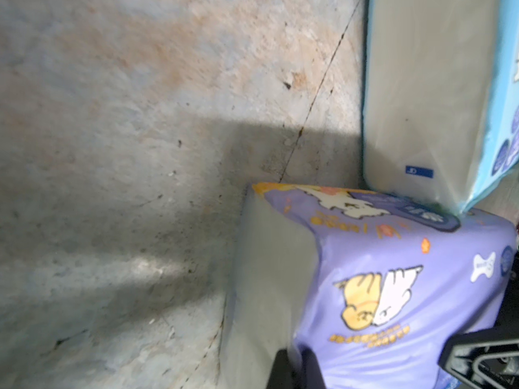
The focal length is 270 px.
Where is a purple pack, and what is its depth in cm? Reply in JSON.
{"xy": [363, 274], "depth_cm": 8.4}
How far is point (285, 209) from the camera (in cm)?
9.4
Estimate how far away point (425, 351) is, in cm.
11.9
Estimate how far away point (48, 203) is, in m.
0.073
